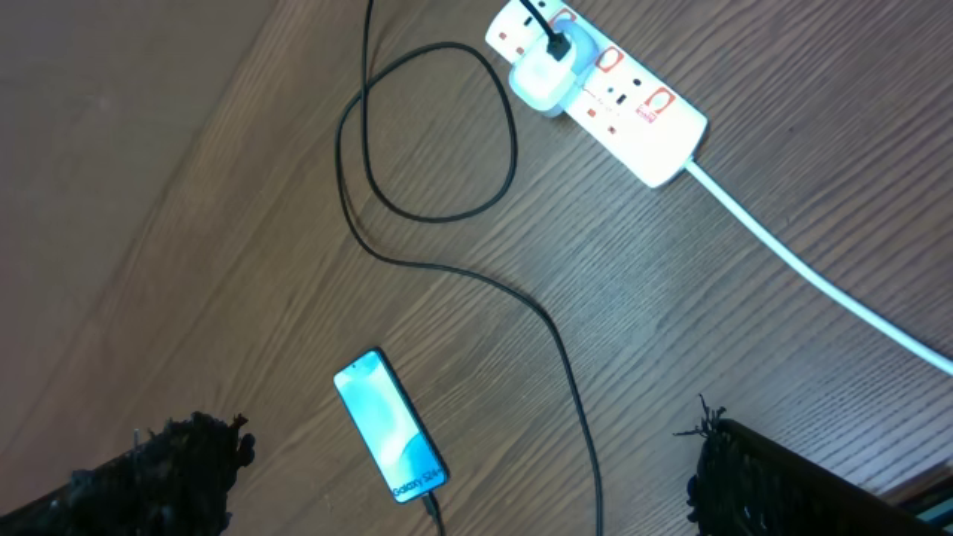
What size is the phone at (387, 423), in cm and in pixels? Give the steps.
Actual size ~ 15.9 cm
Opposite edges: (354, 360), (425, 493)
Size in pixels = sqrt((425 - 354)**2 + (493 - 360)**2) = 151 px
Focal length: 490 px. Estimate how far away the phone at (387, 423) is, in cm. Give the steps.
Depth = focal length * actual size / size in pixels = 490 * 15.9 / 151 = 51.6 cm
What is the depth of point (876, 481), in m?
0.351
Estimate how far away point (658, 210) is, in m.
0.402
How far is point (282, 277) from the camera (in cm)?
58.0
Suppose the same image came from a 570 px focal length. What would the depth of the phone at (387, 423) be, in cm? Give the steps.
Depth = focal length * actual size / size in pixels = 570 * 15.9 / 151 = 60.0 cm
